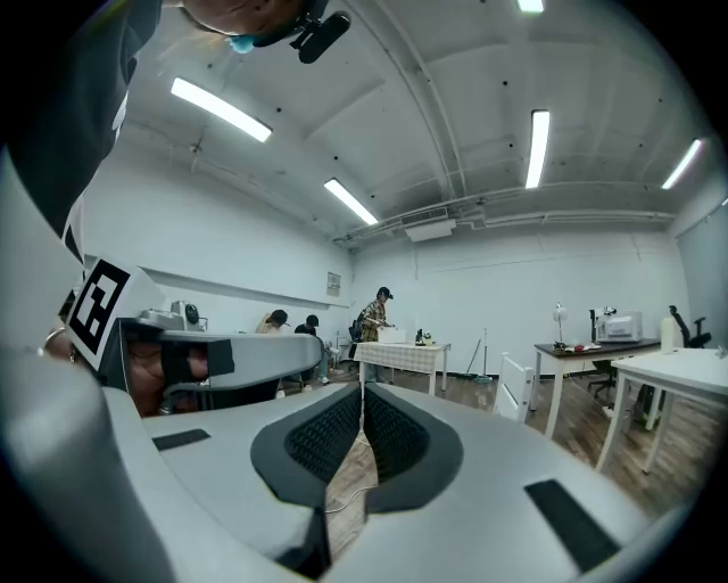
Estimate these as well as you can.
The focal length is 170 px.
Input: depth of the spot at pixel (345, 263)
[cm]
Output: 445.0 cm.
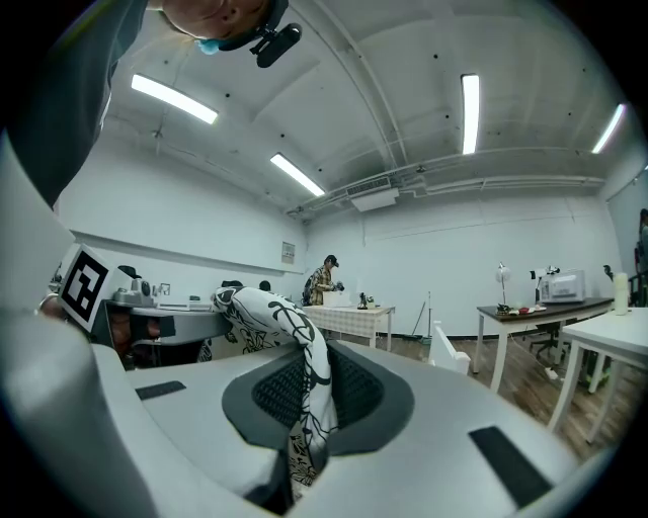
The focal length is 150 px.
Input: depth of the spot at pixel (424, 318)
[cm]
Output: 253.3 cm.
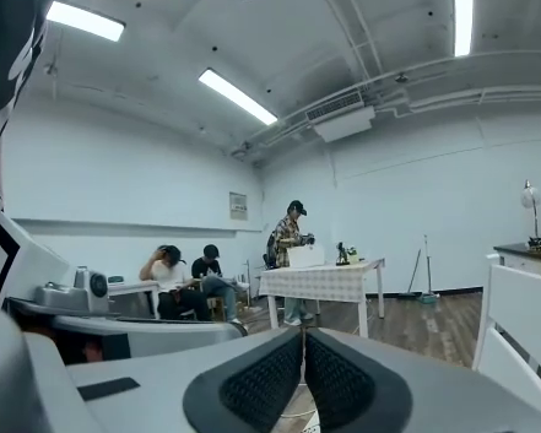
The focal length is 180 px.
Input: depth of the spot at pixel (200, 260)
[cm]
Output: 258.5 cm.
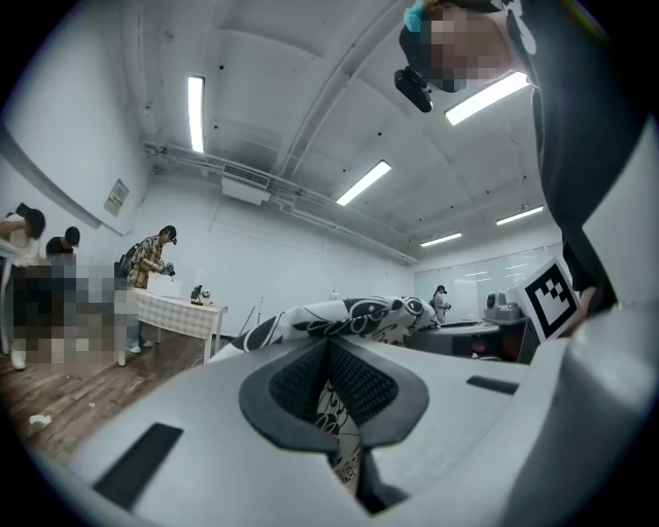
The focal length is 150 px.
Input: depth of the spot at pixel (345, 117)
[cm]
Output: 195.5 cm.
